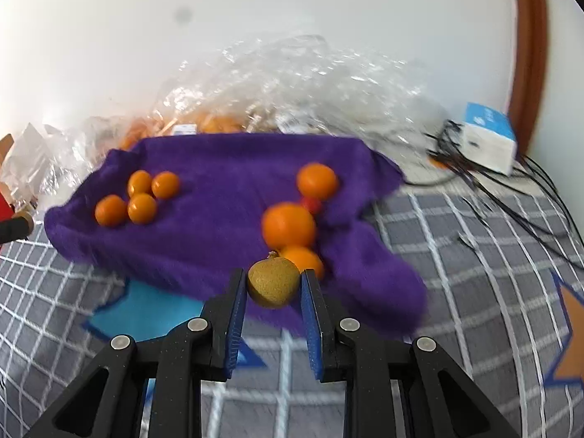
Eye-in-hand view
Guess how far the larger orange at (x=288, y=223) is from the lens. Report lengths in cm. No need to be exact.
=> 19cm
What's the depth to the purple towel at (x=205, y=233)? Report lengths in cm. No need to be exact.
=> 24cm
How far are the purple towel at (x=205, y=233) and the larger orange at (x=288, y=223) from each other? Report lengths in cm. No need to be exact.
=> 9cm
